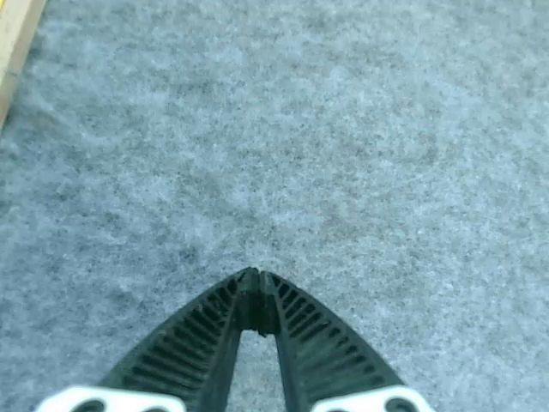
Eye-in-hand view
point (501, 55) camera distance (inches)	7
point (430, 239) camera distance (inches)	6
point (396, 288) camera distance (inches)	6
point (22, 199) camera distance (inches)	6
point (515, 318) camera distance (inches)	6
